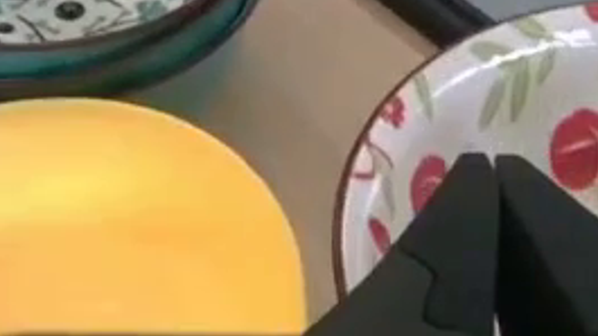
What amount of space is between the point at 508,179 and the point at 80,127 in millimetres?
144

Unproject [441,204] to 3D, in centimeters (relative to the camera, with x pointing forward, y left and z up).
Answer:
(8.7, -1.7, -0.4)

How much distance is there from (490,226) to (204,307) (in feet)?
0.472

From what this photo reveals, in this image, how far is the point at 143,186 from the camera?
217 mm

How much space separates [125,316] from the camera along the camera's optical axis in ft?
0.707

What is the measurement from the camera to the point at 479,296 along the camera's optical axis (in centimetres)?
6.5

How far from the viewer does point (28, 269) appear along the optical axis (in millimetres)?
218

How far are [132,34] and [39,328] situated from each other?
0.082 meters

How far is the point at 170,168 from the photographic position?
0.695 feet

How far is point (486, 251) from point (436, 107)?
80mm

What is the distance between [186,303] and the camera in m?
0.217

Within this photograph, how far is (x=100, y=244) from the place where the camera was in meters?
0.222

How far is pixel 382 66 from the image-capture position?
323 mm

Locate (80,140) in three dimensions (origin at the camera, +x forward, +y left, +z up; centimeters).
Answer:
(21.2, 5.8, 0.8)

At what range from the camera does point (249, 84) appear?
1.048 feet

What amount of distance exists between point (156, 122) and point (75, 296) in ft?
0.172

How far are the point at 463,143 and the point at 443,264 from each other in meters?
0.092

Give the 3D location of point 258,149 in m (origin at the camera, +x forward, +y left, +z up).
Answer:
(0.296, 0.014, 0.008)
